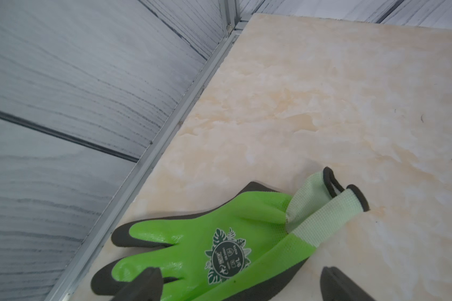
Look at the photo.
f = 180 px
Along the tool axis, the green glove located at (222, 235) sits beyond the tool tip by 5.6 centimetres.
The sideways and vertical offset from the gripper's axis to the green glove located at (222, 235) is 1.1 centimetres to the left and 3.4 centimetres down.
